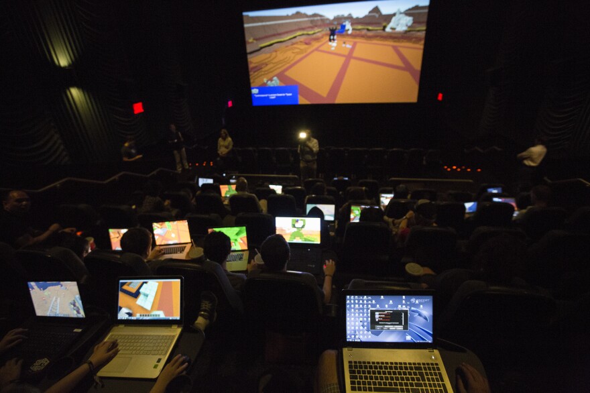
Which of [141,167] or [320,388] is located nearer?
[320,388]

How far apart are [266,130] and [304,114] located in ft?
5.56

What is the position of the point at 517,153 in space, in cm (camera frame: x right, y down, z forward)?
(623, -121, 762)

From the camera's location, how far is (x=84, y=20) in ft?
21.8

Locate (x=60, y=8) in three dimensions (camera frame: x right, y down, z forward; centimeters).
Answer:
(-533, -428, 618)

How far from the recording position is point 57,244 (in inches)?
128

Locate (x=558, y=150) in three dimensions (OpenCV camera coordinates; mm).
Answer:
(6847, -1195, 7074)

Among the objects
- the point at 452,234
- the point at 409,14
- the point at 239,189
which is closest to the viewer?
the point at 452,234

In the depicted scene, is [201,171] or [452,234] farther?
[201,171]

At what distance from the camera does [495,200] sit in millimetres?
4250

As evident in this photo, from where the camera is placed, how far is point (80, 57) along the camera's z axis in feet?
21.7

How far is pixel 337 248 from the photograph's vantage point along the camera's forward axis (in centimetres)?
361

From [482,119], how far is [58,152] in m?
12.2

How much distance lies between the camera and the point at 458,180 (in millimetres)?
7391

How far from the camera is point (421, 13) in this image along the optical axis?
7.72 m

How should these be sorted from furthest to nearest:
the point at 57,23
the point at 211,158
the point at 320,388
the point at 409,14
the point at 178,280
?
1. the point at 211,158
2. the point at 409,14
3. the point at 57,23
4. the point at 178,280
5. the point at 320,388

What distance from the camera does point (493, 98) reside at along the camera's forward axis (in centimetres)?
870

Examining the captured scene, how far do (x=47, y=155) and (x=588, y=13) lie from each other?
40.8ft

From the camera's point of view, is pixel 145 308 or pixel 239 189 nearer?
pixel 145 308

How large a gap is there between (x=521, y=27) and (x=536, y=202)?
730 centimetres

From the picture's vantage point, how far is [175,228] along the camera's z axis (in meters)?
3.18

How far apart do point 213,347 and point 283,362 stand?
0.71m

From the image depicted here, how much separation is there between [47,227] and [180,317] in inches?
182
